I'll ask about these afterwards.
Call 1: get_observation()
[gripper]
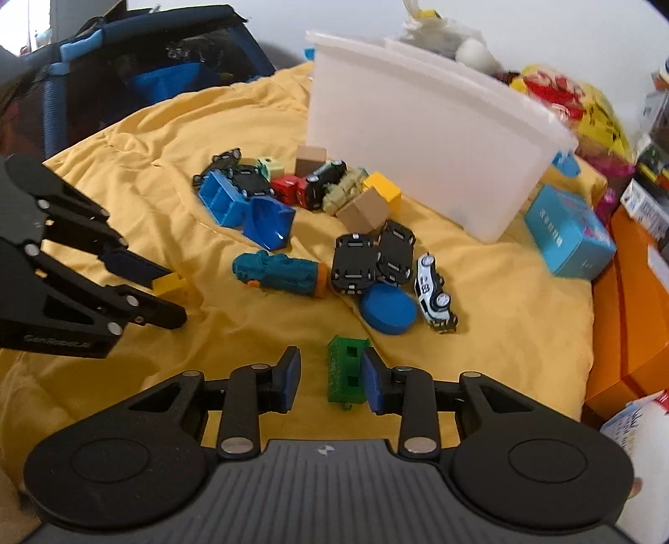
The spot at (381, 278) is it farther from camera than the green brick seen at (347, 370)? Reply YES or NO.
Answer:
YES.
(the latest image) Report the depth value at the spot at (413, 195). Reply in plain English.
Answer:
The camera is 30.1 cm from the spot at (413, 195).
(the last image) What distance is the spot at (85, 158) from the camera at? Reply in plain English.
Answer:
Roughly 27.0 cm from the viewpoint.
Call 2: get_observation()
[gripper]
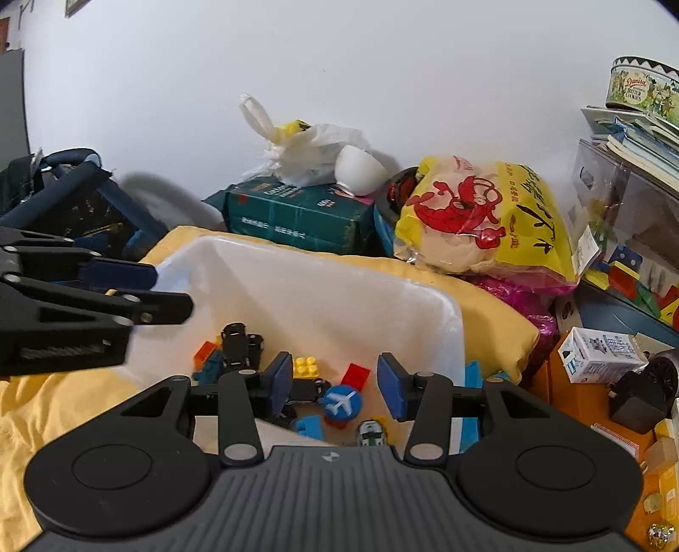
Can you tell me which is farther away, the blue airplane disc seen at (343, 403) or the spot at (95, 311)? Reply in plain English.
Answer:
The blue airplane disc seen at (343, 403) is deeper.
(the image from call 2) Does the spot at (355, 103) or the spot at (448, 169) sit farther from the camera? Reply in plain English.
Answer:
Looks like the spot at (355, 103).
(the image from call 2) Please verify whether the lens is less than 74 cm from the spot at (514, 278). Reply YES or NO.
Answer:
YES.
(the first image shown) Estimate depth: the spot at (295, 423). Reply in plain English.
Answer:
I'd estimate 15.5 cm.
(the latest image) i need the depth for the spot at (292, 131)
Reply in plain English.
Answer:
48.9 cm from the camera.
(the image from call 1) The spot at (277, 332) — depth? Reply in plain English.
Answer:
The spot at (277, 332) sits about 18.7 cm away.
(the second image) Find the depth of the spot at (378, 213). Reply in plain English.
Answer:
48.3 cm or so.
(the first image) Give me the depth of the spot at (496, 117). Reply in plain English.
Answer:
That's 20.0 cm.
